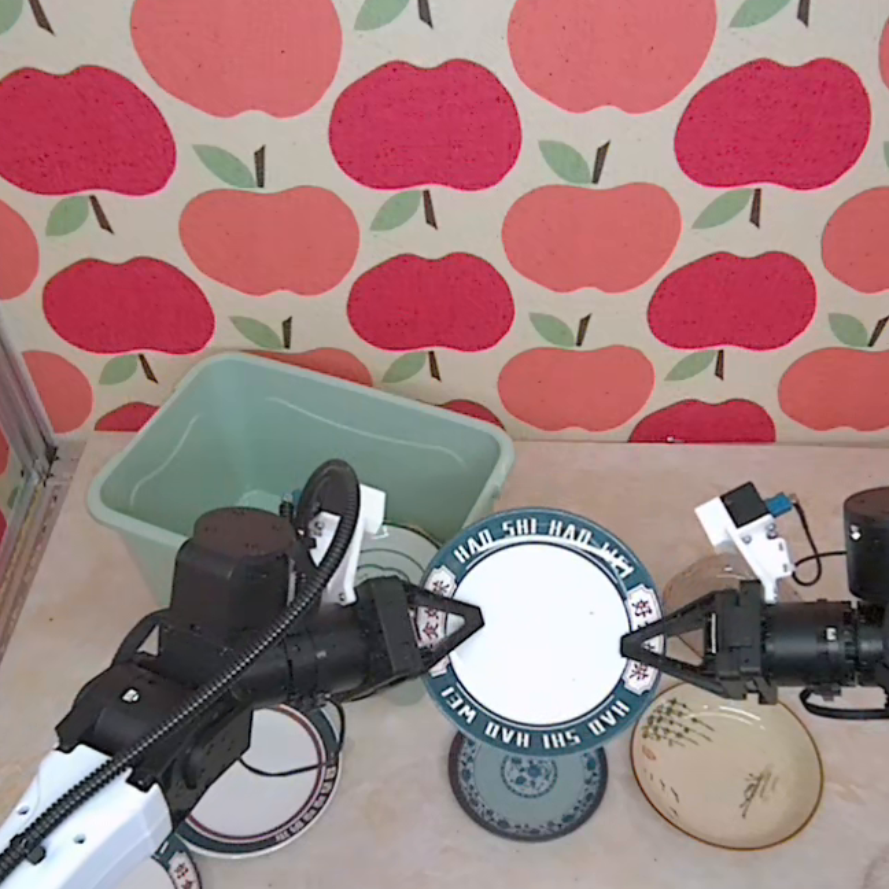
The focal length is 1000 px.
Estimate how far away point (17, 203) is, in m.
1.020
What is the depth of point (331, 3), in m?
0.888
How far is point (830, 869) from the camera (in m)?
0.905
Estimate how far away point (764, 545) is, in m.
0.701
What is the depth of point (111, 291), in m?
1.097
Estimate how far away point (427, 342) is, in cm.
116.7
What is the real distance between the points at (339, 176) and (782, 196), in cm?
45.3
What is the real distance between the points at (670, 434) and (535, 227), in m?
0.342
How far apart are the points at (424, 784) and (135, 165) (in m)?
0.669
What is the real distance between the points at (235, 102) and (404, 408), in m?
0.327
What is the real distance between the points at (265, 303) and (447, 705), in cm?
60.8
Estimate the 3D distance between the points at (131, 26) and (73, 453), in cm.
53.8
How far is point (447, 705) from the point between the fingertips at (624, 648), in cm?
13.6
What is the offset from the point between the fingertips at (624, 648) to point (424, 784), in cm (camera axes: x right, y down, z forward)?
-15.2, 15.3, 23.2
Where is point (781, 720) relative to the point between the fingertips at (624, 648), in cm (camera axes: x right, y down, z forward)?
19.0, 9.6, 24.7
